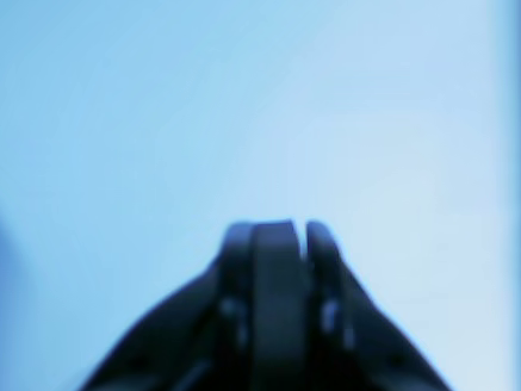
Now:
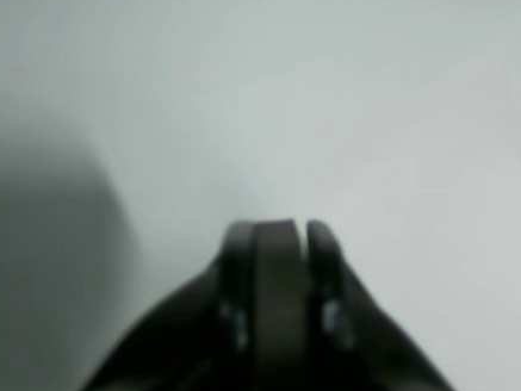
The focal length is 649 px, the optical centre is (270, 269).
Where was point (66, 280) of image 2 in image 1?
out of view
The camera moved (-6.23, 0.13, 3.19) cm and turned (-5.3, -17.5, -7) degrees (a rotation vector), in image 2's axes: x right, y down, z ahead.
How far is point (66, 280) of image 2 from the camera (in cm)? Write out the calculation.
In image 1: out of view, so can't triangulate
Depth by eye ~ 19.7 cm
